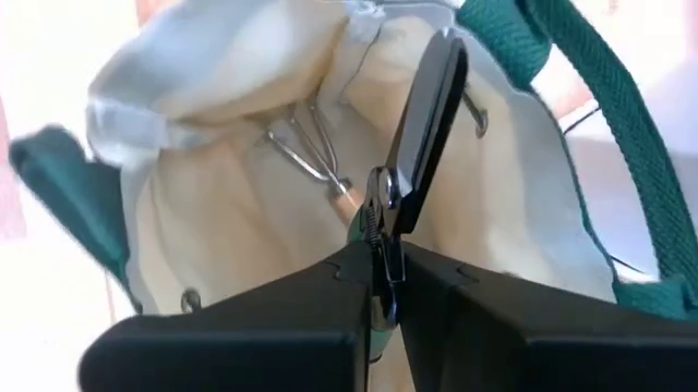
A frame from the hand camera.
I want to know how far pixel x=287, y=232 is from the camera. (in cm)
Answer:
22.5
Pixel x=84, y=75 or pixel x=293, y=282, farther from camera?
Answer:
pixel x=84, y=75
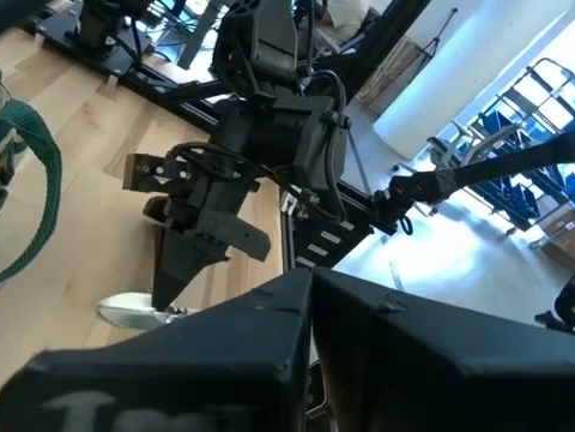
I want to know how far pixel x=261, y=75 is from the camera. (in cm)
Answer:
34.1
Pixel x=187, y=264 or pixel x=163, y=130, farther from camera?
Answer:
pixel x=163, y=130
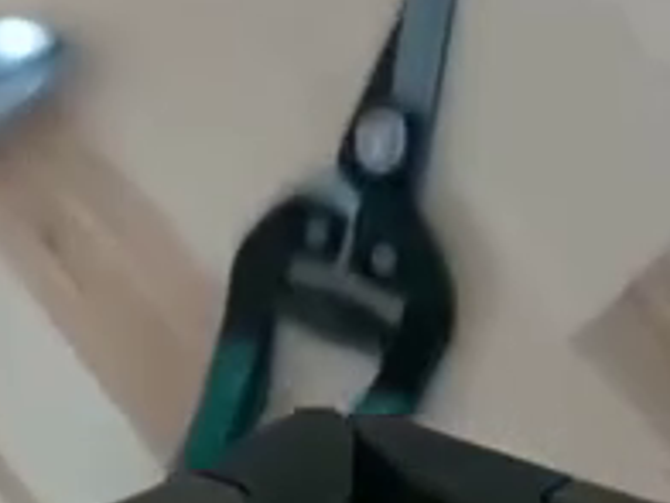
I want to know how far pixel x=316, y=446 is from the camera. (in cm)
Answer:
8.7
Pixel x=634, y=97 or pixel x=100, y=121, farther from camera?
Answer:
pixel x=100, y=121
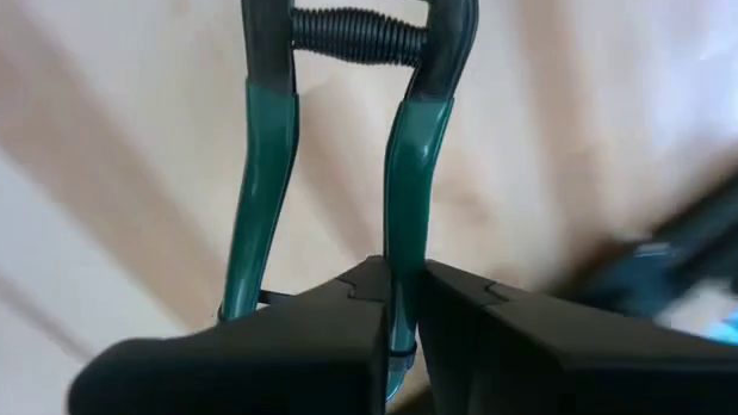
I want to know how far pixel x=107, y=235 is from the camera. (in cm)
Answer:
16.7
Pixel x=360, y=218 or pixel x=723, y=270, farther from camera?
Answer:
pixel x=723, y=270
